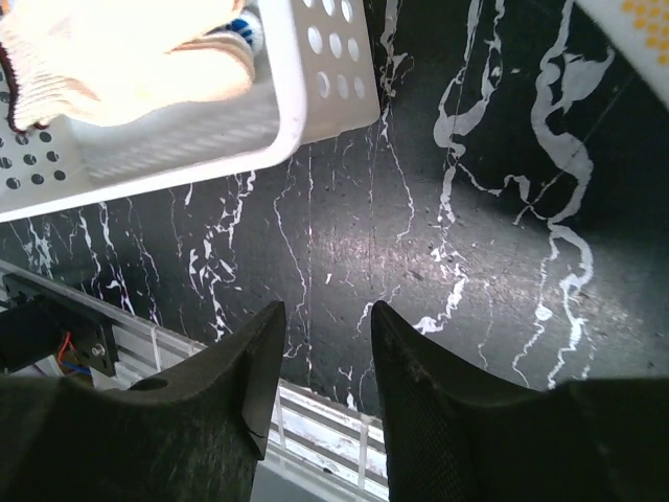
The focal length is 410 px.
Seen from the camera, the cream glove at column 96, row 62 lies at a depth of 22.2 centimeters.
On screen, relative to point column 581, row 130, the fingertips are lower.
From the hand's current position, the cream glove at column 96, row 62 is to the left.
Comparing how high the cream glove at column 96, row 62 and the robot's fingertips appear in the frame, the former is higher.
